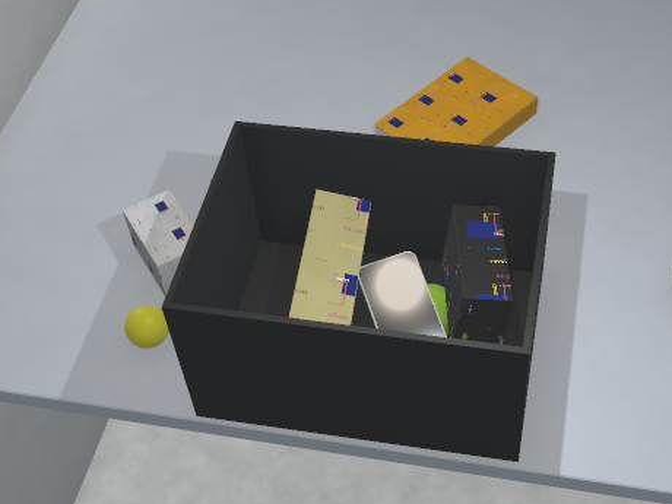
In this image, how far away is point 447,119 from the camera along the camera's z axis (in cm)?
164.3

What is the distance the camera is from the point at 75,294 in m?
1.517

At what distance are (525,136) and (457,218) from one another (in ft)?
1.207

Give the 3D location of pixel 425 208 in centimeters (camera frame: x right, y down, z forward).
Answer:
(11.7, -5.7, 142.8)

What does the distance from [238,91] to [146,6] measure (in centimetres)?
29.1

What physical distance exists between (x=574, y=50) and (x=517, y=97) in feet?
0.595

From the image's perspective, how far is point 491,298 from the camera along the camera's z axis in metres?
1.248

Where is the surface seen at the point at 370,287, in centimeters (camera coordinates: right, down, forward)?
(4.2, 4.3, 134.2)

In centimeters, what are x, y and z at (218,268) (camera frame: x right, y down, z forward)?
(-14.5, 2.0, 136.7)

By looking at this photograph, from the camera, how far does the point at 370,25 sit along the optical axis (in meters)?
1.854

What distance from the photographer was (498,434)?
1.257m

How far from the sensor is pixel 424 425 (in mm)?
1277

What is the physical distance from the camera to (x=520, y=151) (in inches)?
52.06

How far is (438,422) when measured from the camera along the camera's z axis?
1265mm

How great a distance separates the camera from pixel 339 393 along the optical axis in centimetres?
126.3

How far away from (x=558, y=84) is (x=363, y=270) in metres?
0.568
